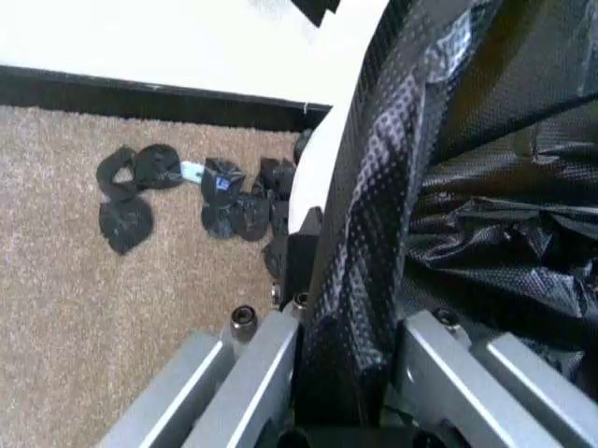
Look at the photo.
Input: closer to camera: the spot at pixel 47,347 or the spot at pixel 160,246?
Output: the spot at pixel 47,347
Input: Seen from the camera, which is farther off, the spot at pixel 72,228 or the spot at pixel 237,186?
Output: the spot at pixel 237,186
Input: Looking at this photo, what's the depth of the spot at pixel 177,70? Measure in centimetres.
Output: 41.5 cm
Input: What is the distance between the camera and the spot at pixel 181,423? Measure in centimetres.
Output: 6.6 cm
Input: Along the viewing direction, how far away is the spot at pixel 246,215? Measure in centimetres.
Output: 46.2 cm
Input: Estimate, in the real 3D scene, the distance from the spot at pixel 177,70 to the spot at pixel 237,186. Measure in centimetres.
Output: 14.8 cm
